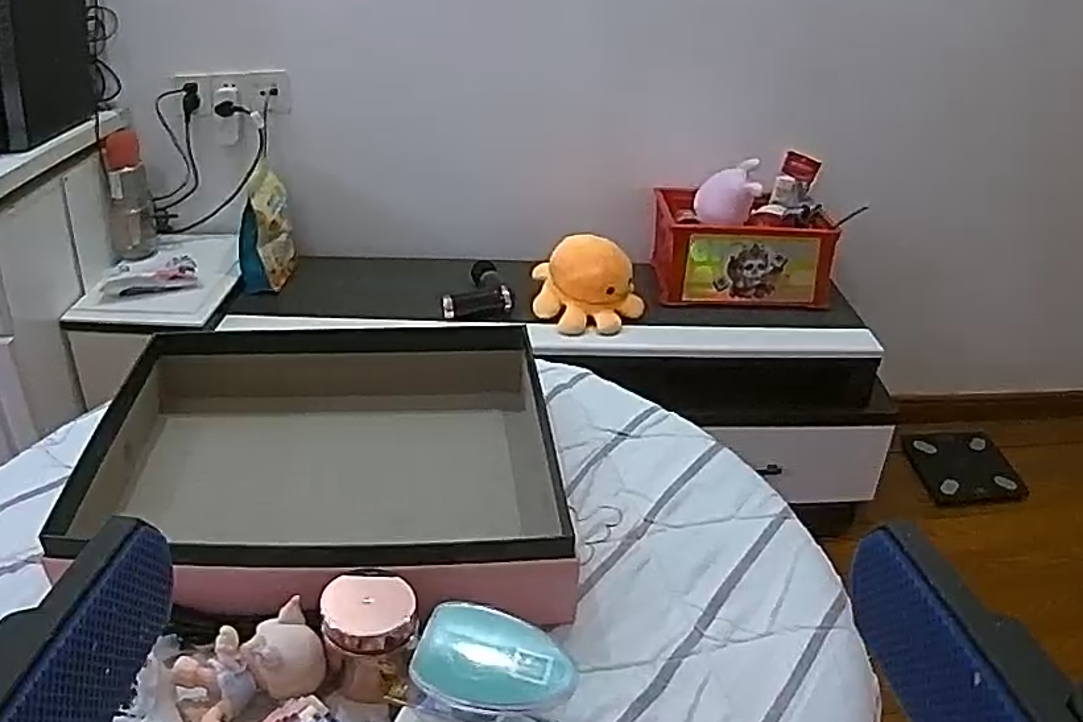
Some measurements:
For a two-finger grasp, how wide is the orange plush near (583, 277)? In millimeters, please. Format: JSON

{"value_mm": 151}

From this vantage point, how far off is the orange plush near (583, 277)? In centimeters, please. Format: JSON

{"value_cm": 136.5}

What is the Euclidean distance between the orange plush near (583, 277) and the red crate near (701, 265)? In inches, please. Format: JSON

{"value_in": 9.2}

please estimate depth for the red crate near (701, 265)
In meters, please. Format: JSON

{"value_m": 1.440}

